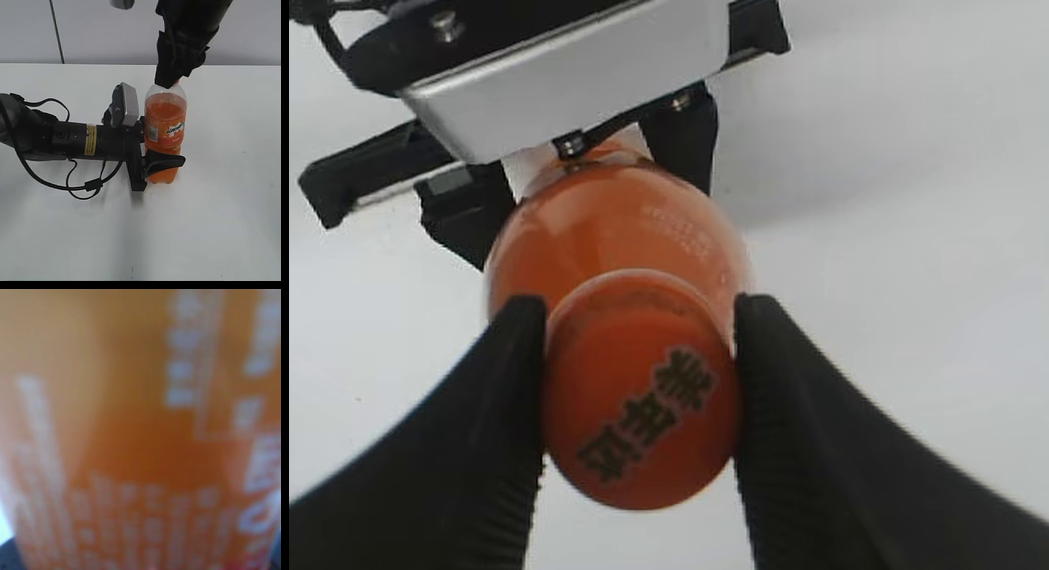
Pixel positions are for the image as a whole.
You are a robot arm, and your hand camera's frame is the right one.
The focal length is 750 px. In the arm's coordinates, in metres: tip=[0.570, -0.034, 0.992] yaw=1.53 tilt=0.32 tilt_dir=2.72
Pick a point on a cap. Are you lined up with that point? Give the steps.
Cap: at (639, 410)
Spot straight below the gripper: (643, 350)
Gap right in the picture ≈ -0.004 m
Gap up in the picture ≈ -0.001 m
Picture right, in the arm's axes = (cos(yaw), sin(yaw)) = (cos(1.53), sin(1.53)) = (0.041, 0.999)
Picture up, in the arm's axes = (-sin(yaw), cos(yaw)) = (-0.999, 0.041)
Move = gap right · picture right + gap up · picture up = -0.004 · (0.041, 0.999) + (-0.001) · (-0.999, 0.041) = (0.001, -0.004) m
New position = tip + move = (0.570, -0.034) + (0.001, -0.004) = (0.571, -0.038) m
Distance to move = √(0.001² + (-0.004)²) = 0.004 m
Lined up (within 0.02 m)? 0.004 < 0.02, so yes
